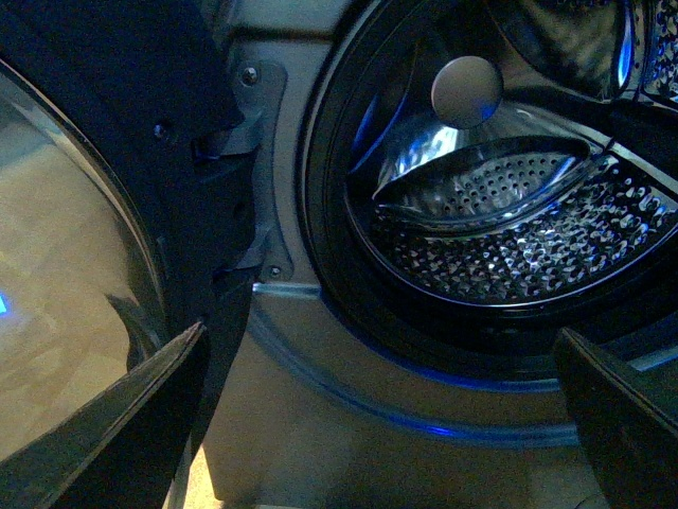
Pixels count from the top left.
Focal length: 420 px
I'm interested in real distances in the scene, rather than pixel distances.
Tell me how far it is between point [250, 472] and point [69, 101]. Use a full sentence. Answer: The distance of point [250, 472] from point [69, 101] is about 44.4 centimeters.
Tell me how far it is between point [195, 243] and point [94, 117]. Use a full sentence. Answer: The distance of point [195, 243] from point [94, 117] is about 8.9 centimeters.
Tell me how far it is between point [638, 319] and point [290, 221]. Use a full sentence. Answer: The distance of point [638, 319] from point [290, 221] is about 34.4 centimeters.
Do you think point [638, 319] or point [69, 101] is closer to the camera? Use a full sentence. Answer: Between point [69, 101] and point [638, 319], the nearer to the camera turns out to be point [69, 101].
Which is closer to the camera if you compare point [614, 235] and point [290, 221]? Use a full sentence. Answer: Of the two, point [614, 235] and point [290, 221], the one nearest the camera is point [290, 221].
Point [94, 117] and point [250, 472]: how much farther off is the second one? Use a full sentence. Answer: Point [250, 472] sits deeper in the scene than point [94, 117], by 31.5 centimeters.
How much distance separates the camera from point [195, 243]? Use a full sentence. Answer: The image puts point [195, 243] at a depth of 24.1 centimeters.
